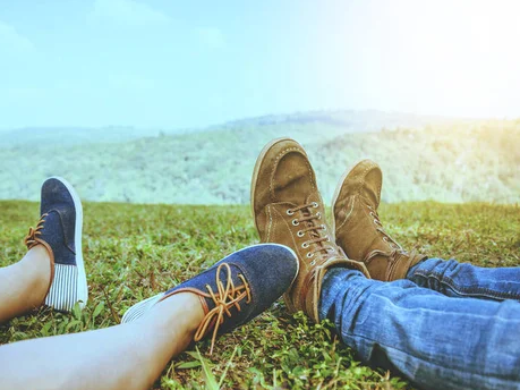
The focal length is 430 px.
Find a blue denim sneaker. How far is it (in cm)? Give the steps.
Location: (233, 289)
Edges: (122, 321), (297, 262)
Apparent size = √((297 − 122)² + (321 − 262)²) = 185 px
True size ≈ 22.9 cm
Depth = focal length × true size / apparent size = 430 × 22.9 / 185 = 53.2 cm
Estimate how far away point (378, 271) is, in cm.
65.5
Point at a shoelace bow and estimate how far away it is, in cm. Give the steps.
Location: (222, 302)
Edges: (210, 354), (239, 273)
Apparent size = √((239 − 210)² + (354 − 273)²) = 86 px
True size ≈ 10.0 cm
Depth = focal length × true size / apparent size = 430 × 10.0 / 86 = 50.0 cm
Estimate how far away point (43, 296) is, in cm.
59.7
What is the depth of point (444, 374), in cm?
36.6
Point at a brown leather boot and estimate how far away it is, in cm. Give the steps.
Location: (296, 220)
Edges: (271, 143), (316, 320)
Apparent size = √((316 − 271)² + (320 − 143)²) = 183 px
True size ≈ 29.5 cm
Depth = focal length × true size / apparent size = 430 × 29.5 / 183 = 69.3 cm
